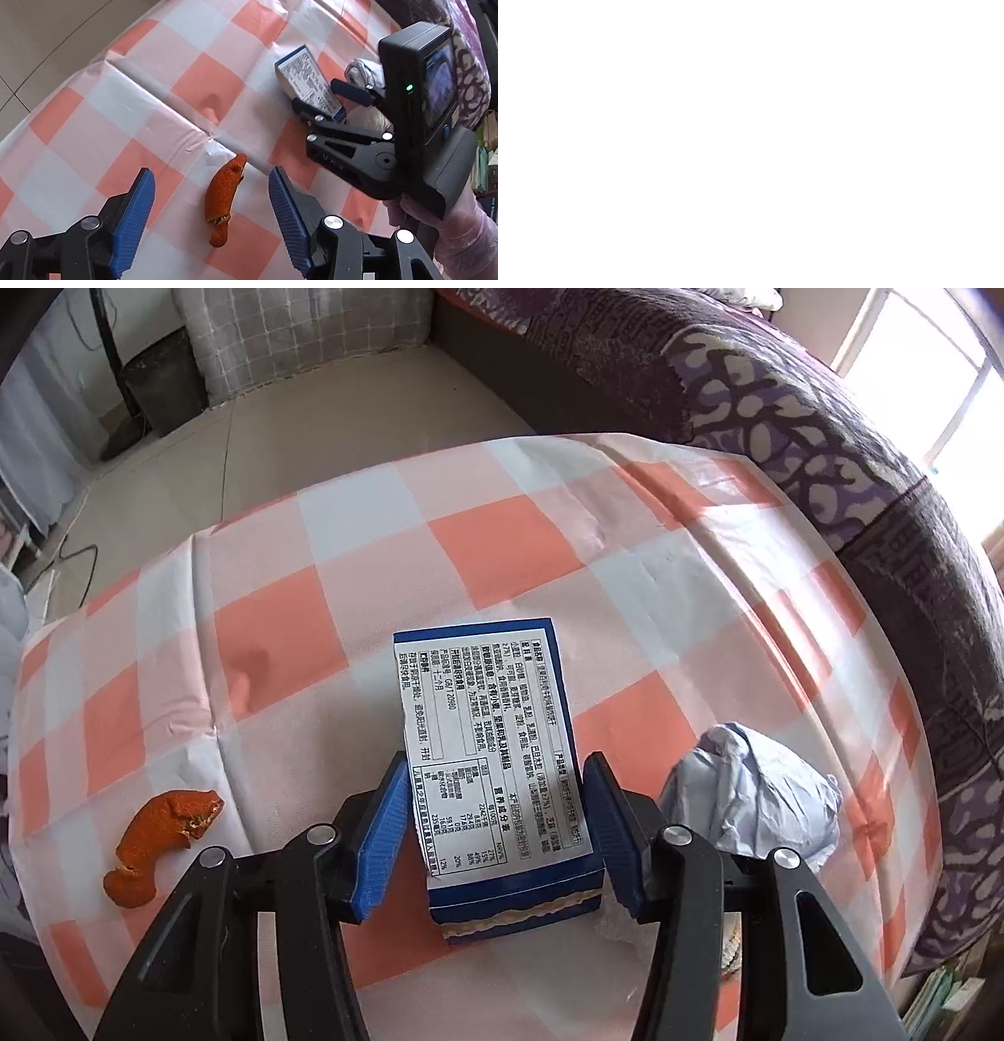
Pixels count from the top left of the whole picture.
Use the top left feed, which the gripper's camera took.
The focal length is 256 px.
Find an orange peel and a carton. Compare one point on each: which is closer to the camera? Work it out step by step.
Orange peel: pixel (222, 203), depth ≈ 19.2 cm
Carton: pixel (308, 83), depth ≈ 25.0 cm
Depths: 19.2 < 25.0
Answer: orange peel
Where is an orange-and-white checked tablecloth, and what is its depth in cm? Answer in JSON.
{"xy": [176, 67], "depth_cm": 24.1}
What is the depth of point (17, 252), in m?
0.051
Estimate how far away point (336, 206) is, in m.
0.241
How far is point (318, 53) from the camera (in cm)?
29.8
